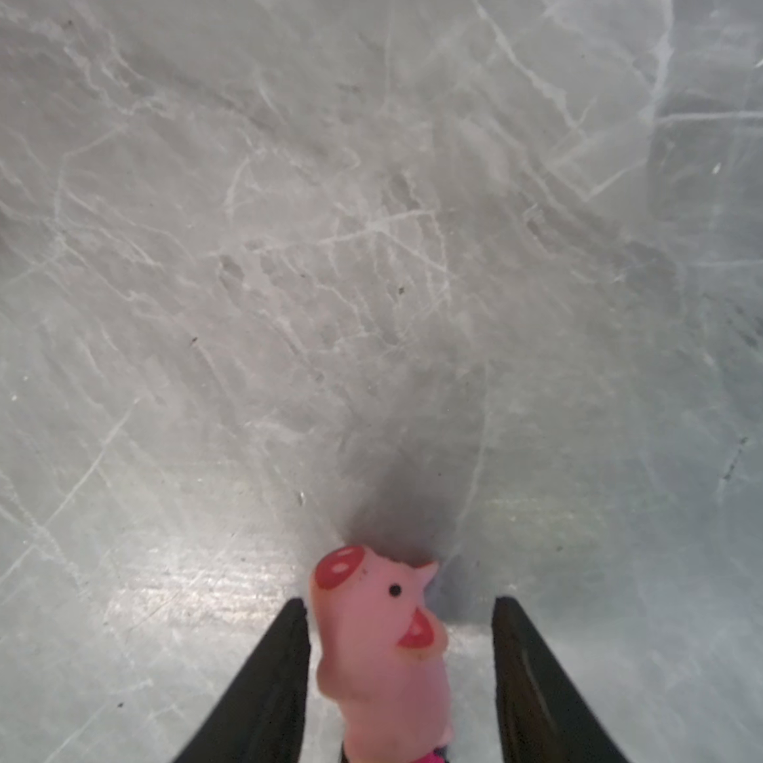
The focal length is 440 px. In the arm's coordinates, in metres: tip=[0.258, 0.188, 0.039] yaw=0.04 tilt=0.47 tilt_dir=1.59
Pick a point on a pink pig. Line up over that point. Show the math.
Pink pig: pixel (383, 669)
Going straight down, the gripper lands at: (404, 615)
Offset right in the picture ≈ -0.004 m
Offset up in the picture ≈ -0.010 m
Picture right, in the arm's axes = (cos(yaw), sin(yaw)) = (cos(0.04), sin(0.04)) = (0.999, 0.040)
Picture up, in the arm's axes = (-sin(yaw), cos(yaw)) = (-0.040, 0.999)
Move = offset right × picture right + offset up × picture up = -0.004 × (0.999, 0.040) + (-0.010) × (-0.040, 0.999) = (-0.004, -0.010) m
Goal = tip + move = (0.258, 0.188) + (-0.004, -0.010) = (0.254, 0.178) m
Distance to move = √((-0.004)² + (-0.010)²) = 0.011 m
Lined up to begin with (within 0.02 m)? 0.011 < 0.02, so yes
